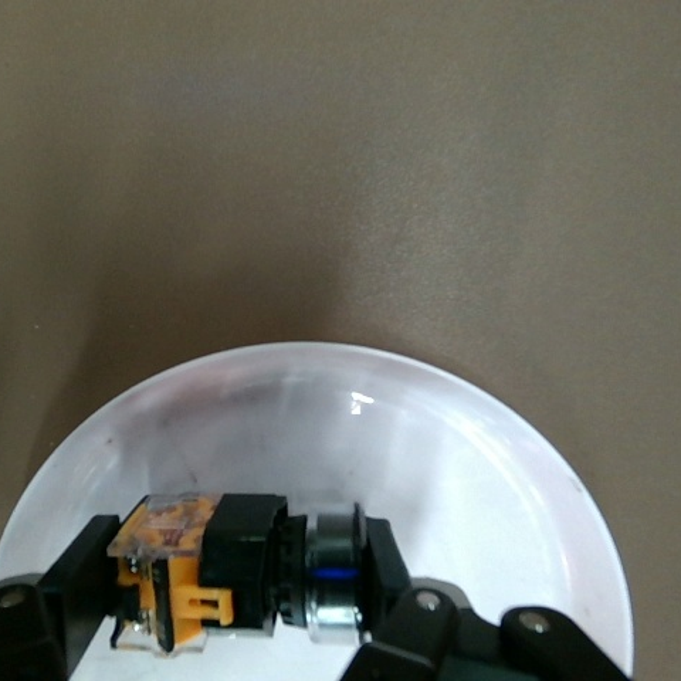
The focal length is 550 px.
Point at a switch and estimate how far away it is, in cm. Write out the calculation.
Position in the image: (227, 569)
Endpoints: (116, 575), (405, 566)
Size in the image = sqrt((405 - 116)^2 + (575 - 566)^2) = 289 px
Real size: about 6.9 cm
Distance = focal length * real size / size in the image = 550 * 6.9 / 289 = 13.1 cm
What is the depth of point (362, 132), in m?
0.156
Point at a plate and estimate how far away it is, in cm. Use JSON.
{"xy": [461, 470], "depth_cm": 16.1}
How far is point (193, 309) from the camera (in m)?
0.163
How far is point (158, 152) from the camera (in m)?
0.157
